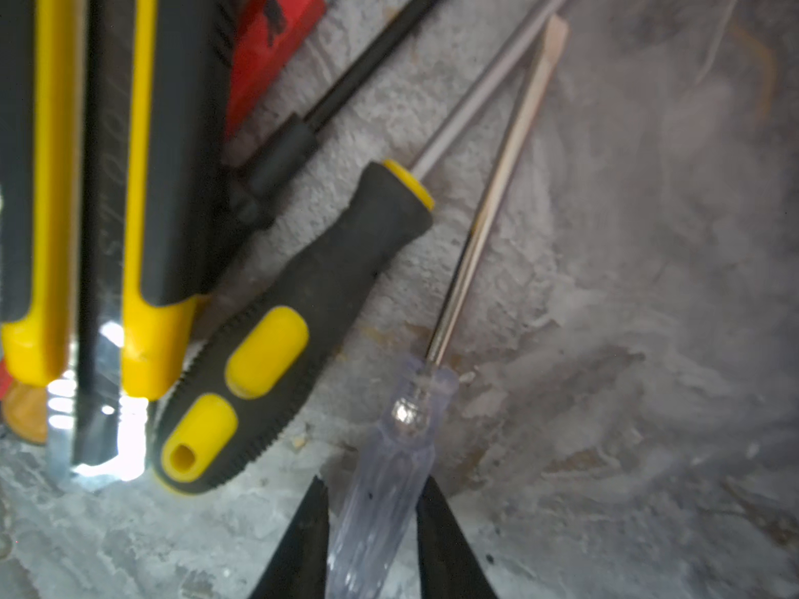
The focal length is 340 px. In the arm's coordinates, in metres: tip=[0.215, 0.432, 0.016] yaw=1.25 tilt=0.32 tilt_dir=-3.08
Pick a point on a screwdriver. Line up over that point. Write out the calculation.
Screwdriver: pixel (248, 381)
Spot straight below the gripper: (367, 487)
Error right in the picture: about -0.021 m
Error up in the picture: about 0.038 m
Picture right, in the arm's axes = (cos(yaw), sin(yaw)) = (cos(1.25), sin(1.25)) = (0.315, 0.949)
Picture up, in the arm's axes = (-sin(yaw), cos(yaw)) = (-0.949, 0.315)
Move = error right * picture right + error up * picture up = -0.021 * (0.315, 0.949) + 0.038 * (-0.949, 0.315) = (-0.043, -0.008) m
Goal = tip + move = (0.215, 0.432) + (-0.043, -0.008) = (0.172, 0.424) m
Distance to move = sqrt((-0.043)^2 + (-0.008)^2) = 0.044 m
Lined up before moving (within 0.02 m)? 0.044 >= 0.02, so no
